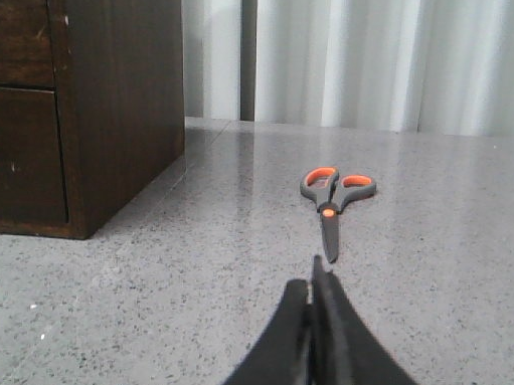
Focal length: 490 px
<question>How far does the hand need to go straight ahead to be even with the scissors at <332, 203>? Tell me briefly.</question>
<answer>Roughly 12.7 inches ahead of the tips.</answer>
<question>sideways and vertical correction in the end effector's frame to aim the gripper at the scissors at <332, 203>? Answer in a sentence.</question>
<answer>Move the gripper 0.8 inches to the right and 4.4 inches down.</answer>
